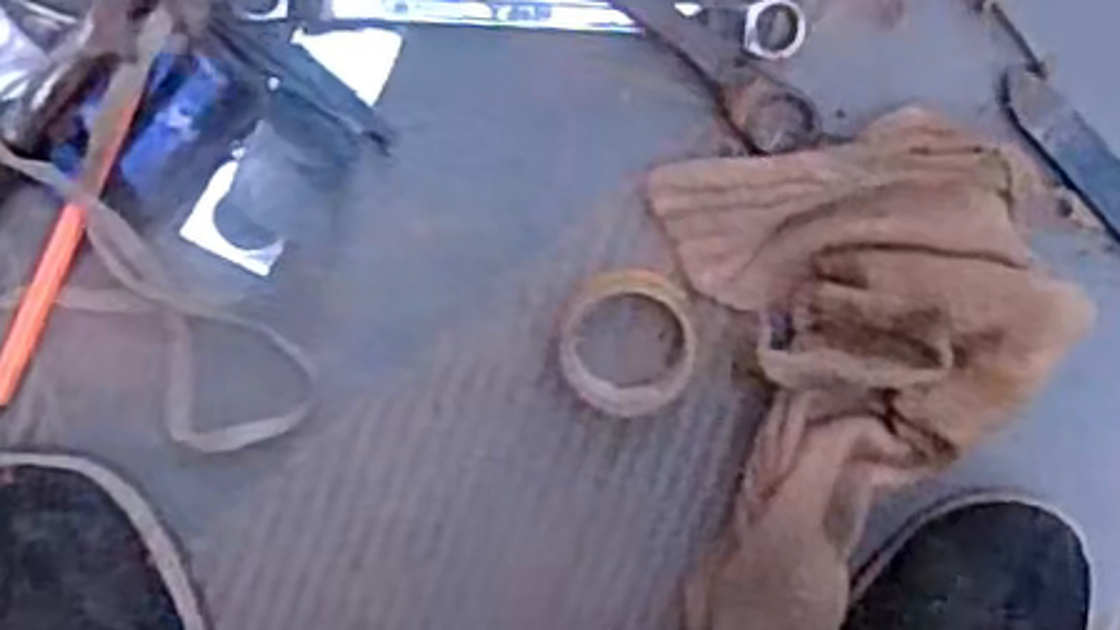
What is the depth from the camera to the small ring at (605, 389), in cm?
51.8
